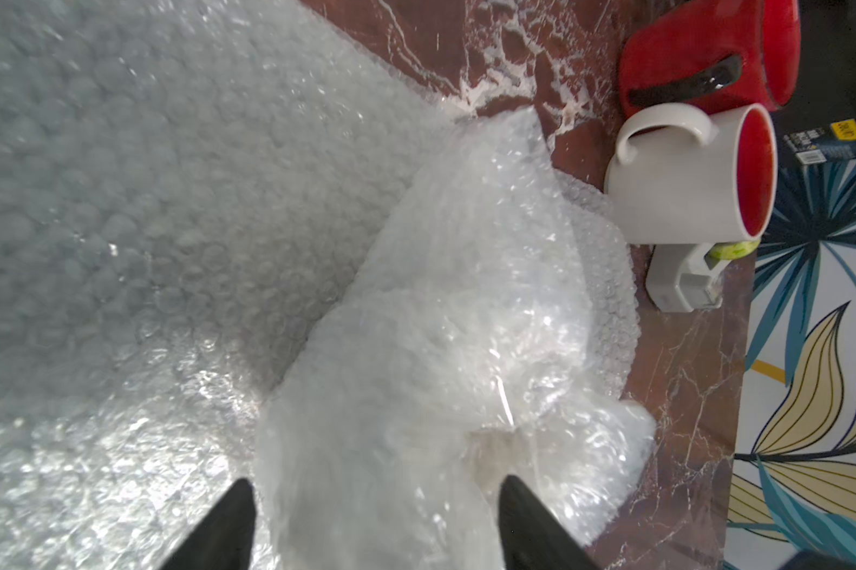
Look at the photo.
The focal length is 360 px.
How do I get my jaws over to the red mug? Need all three directions. (Unit: millimetres) Say it as you would aloud.
Answer: Right two hundred twenty-four millimetres; up one hundred seven millimetres; forward two hundred fifteen millimetres
Give the straight-line distance between the bubble wrap located at (140, 158) and the tool tip. (Unit: millimetres) Say it as you would aloud.
Answer: One hundred thirty-five millimetres
